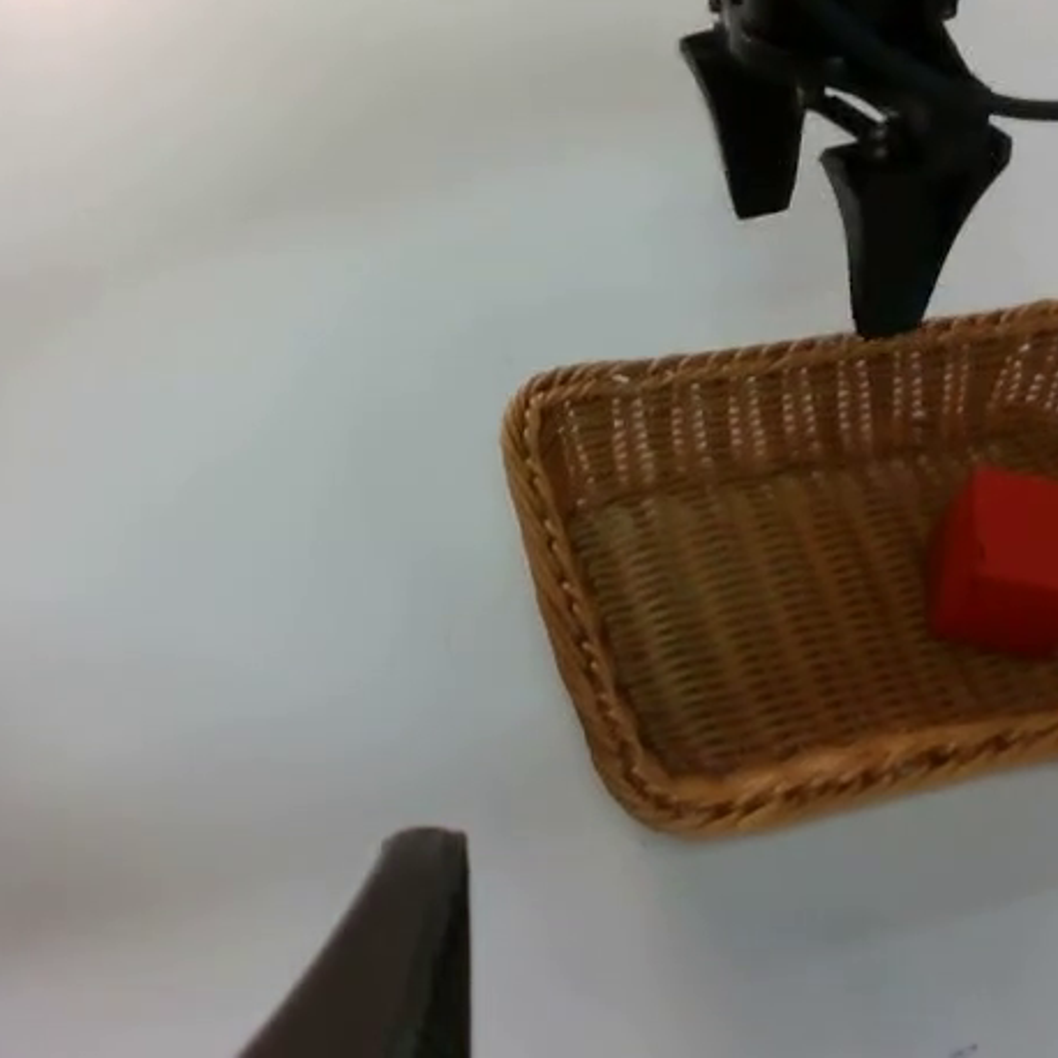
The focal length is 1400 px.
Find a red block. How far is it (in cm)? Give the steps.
Pixel: (1022, 539)
Endpoints: (1005, 650), (1036, 477)
Span in the image = √((1036 - 1005)² + (650 - 477)²) = 176 px
Actual span ≈ 7.0 cm
Depth = focal length · actual span / span in the image = 1400 · 7.0 / 176 = 55.7 cm
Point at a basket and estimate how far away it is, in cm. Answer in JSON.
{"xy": [728, 513], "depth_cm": 59.3}
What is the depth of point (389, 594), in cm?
56.6
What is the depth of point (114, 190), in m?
0.666
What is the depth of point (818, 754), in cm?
50.8
